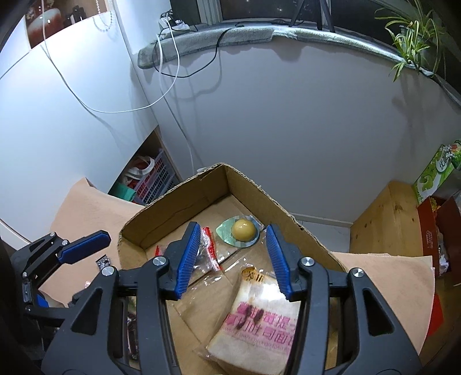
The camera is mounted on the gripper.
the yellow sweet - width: 3cm
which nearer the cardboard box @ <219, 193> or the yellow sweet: the yellow sweet
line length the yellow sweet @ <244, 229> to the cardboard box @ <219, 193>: 7cm
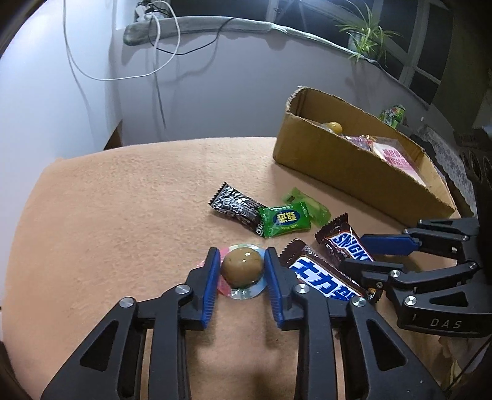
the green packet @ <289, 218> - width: 2cm
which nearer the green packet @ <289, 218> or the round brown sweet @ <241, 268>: the round brown sweet
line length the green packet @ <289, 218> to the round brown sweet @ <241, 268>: 6cm
